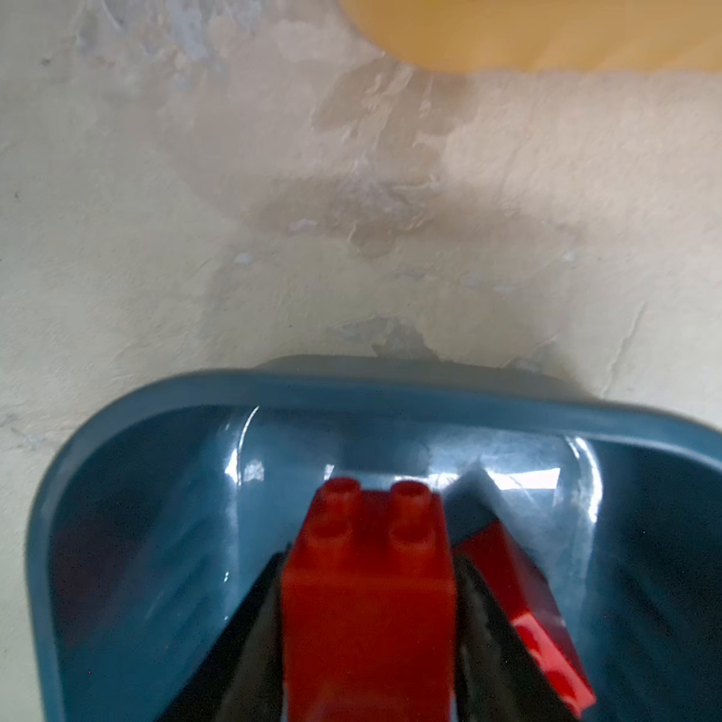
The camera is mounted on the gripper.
offset to the red lego located at (367, 575), gripper frame: Left: 0 centimetres / up: 2 centimetres / back: 1 centimetre.
